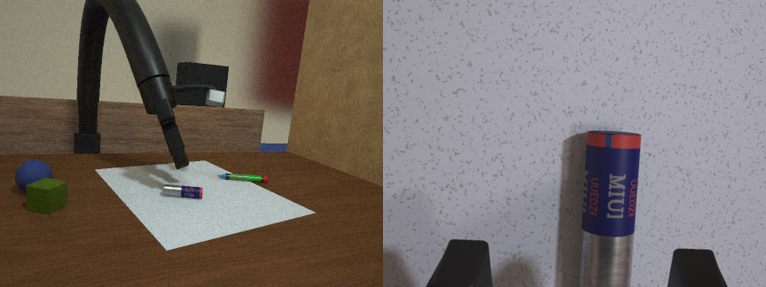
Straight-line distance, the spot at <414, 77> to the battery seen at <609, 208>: eight centimetres.
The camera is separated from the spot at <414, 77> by fifteen centimetres.
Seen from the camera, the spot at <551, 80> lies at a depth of seventeen centimetres.
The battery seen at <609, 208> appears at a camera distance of sixteen centimetres.
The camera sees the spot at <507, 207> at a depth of seventeen centimetres.
